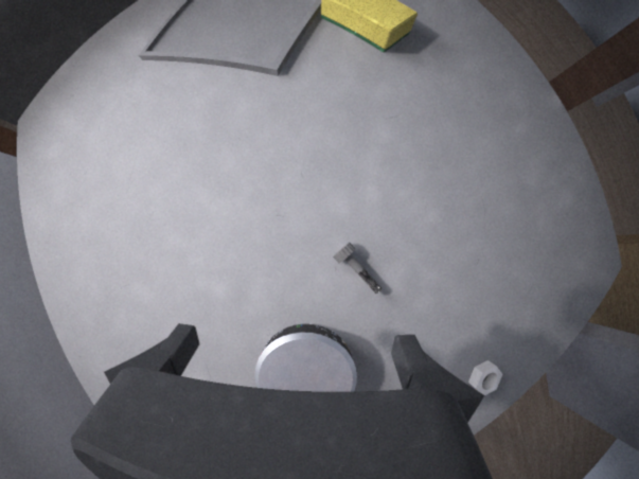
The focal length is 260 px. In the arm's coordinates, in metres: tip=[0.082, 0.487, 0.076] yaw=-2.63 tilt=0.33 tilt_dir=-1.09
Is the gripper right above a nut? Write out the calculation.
Nut: pixel (489, 380)
Where the gripper would land: (303, 298)
Error right in the picture ≈ 0.207 m
Error up in the picture ≈ -0.095 m
Picture right, in the arm's axes = (cos(yaw), sin(yaw)) = (cos(-2.63), sin(-2.63)) = (-0.872, -0.490)
Picture up, in the arm's axes = (-sin(yaw), cos(yaw)) = (0.490, -0.872)
Move = error right * picture right + error up * picture up = 0.207 * (-0.872, -0.490) + (-0.095) * (0.490, -0.872) = (-0.227, -0.019) m
Goal = tip + move = (0.082, 0.487) + (-0.227, -0.019) = (-0.145, 0.468) m
Length of the move = sqrt((-0.227)^2 + (-0.019)^2) = 0.228 m
Lined up (within 0.02 m)? 0.228 >= 0.02, so no
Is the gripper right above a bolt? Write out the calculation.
Bolt: pixel (358, 268)
Where the gripper would land: (303, 298)
Error right in the picture ≈ 0.045 m
Error up in the picture ≈ 0.029 m
Picture right, in the arm's axes = (cos(yaw), sin(yaw)) = (cos(-2.63), sin(-2.63)) = (-0.872, -0.490)
Picture up, in the arm's axes = (-sin(yaw), cos(yaw)) = (0.490, -0.872)
Move = error right * picture right + error up * picture up = 0.045 * (-0.872, -0.490) + 0.029 * (0.490, -0.872) = (-0.025, -0.047) m
Goal = tip + move = (0.082, 0.487) + (-0.025, -0.047) = (0.057, 0.440) m
Length of the move = sqrt((-0.025)^2 + (-0.047)^2) = 0.053 m
Lined up (within 0.02 m)? 0.053 >= 0.02, so no
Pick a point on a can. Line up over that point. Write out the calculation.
Can: pixel (306, 361)
Where the gripper would land: (303, 298)
Error right in the picture ≈ 0.004 m
Error up in the picture ≈ -0.046 m
Picture right, in the arm's axes = (cos(yaw), sin(yaw)) = (cos(-2.63), sin(-2.63)) = (-0.872, -0.490)
Picture up, in the arm's axes = (-sin(yaw), cos(yaw)) = (0.490, -0.872)
Move = error right * picture right + error up * picture up = 0.004 * (-0.872, -0.490) + (-0.046) * (0.490, -0.872) = (-0.026, 0.038) m
Goal = tip + move = (0.082, 0.487) + (-0.026, 0.038) = (0.056, 0.525) m
Length of the move = sqrt((-0.026)^2 + 0.038^2) = 0.046 m
Lined up before the move (within 0.02 m)? 0.046 >= 0.02, so no
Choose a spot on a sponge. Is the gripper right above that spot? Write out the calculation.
Sponge: pixel (371, 20)
Where the gripper would land: (303, 298)
Error right in the picture ≈ 0.058 m
Error up in the picture ≈ 0.282 m
Picture right, in the arm's axes = (cos(yaw), sin(yaw)) = (cos(-2.63), sin(-2.63)) = (-0.872, -0.490)
Picture up, in the arm's axes = (-sin(yaw), cos(yaw)) = (0.490, -0.872)
Move = error right * picture right + error up * picture up = 0.058 * (-0.872, -0.490) + 0.282 * (0.490, -0.872) = (0.088, -0.274) m
Goal = tip + move = (0.082, 0.487) + (0.088, -0.274) = (0.170, 0.213) m
Length of the move = sqrt(0.088^2 + (-0.274)^2) = 0.288 m
Lined up (within 0.02 m)? 0.288 >= 0.02, so no
